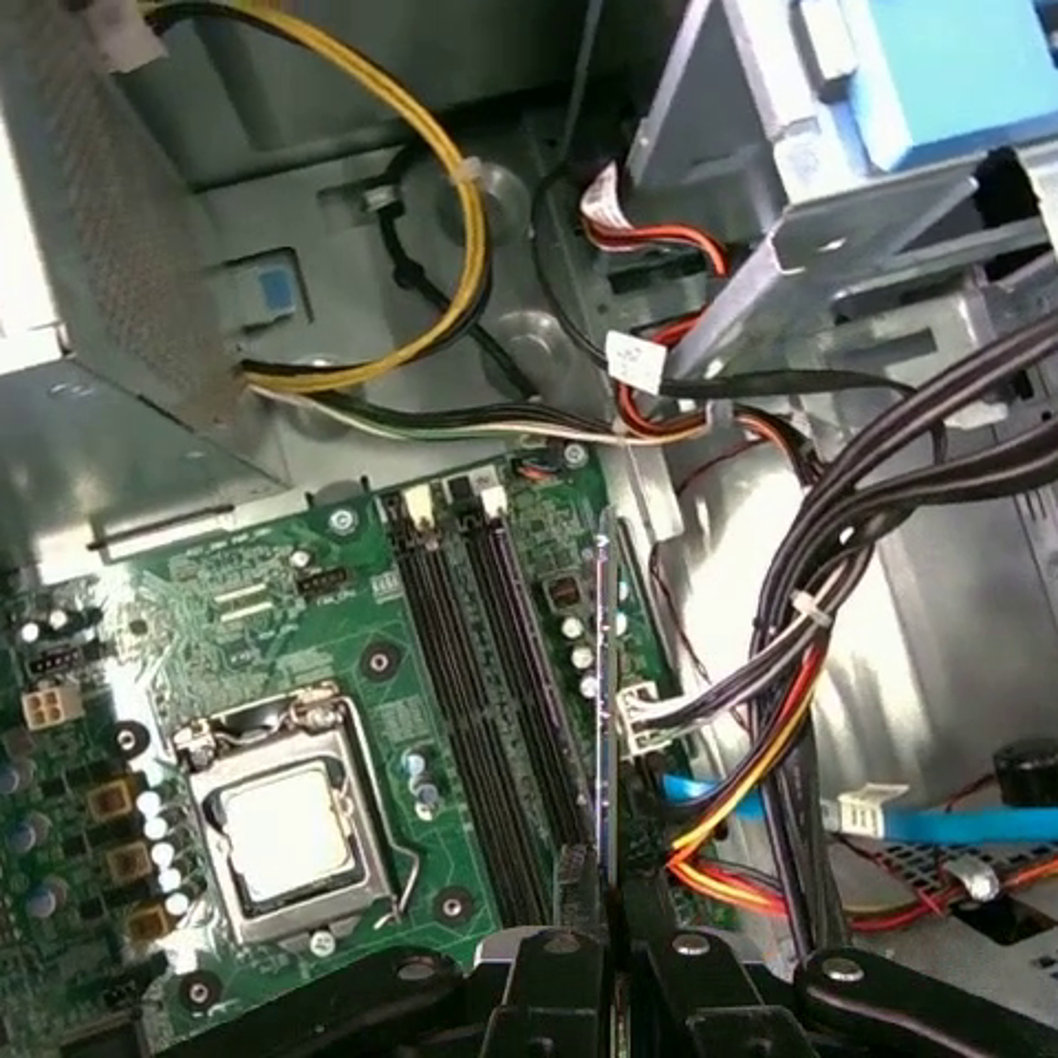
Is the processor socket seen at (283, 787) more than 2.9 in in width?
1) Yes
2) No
2

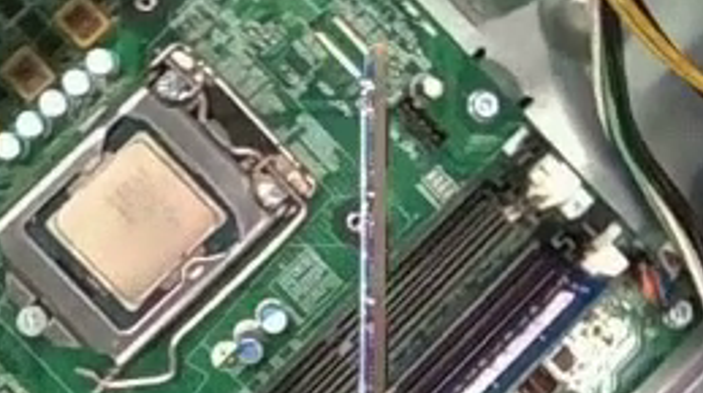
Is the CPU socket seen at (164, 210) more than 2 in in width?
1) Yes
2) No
1

